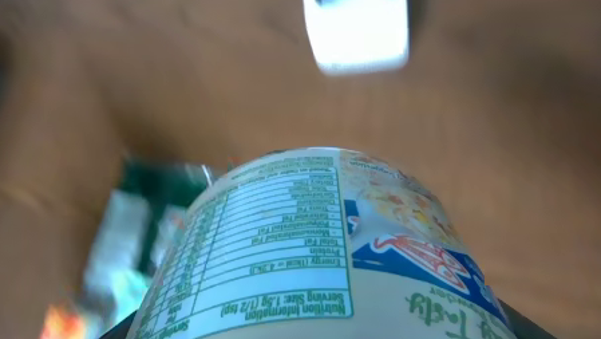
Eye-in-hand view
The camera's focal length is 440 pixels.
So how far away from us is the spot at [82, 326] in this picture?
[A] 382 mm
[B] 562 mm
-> [A] 382 mm
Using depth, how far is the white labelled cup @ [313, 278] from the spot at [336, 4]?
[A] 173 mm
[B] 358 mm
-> [B] 358 mm
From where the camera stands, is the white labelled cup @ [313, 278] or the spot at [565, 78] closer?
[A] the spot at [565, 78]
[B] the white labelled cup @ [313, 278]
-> [B] the white labelled cup @ [313, 278]
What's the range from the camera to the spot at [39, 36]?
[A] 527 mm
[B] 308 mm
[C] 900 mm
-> [A] 527 mm
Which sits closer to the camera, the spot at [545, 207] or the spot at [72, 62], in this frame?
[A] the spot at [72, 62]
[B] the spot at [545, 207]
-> [B] the spot at [545, 207]
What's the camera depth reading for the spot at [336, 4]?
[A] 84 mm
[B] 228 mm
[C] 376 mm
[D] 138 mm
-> [C] 376 mm
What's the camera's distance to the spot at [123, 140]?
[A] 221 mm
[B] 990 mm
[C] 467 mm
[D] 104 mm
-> [C] 467 mm
